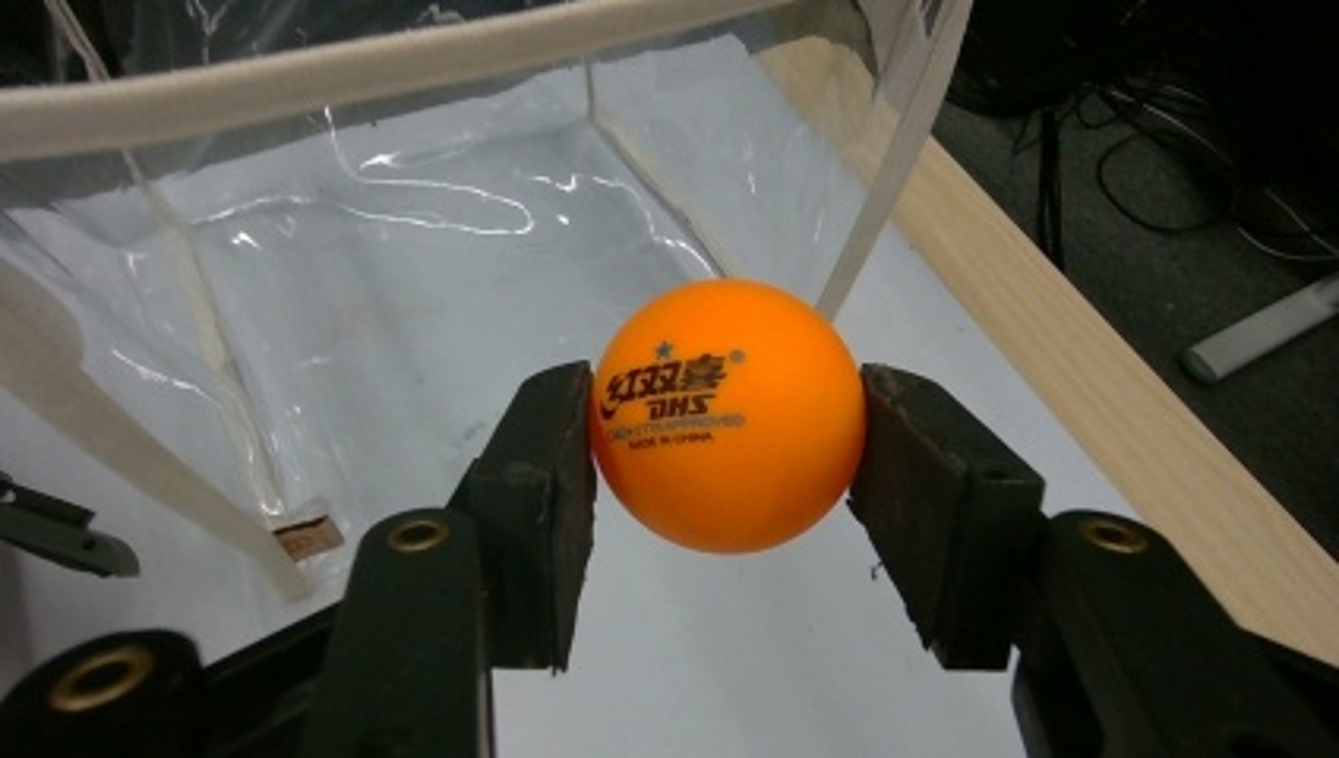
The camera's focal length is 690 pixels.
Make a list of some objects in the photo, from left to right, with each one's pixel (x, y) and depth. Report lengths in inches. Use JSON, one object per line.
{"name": "clear plastic bin", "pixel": [288, 298], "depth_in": 13.0}
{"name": "black cable", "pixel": [1050, 213], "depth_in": 52.1}
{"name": "white plastic bar", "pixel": [1226, 352], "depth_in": 46.4}

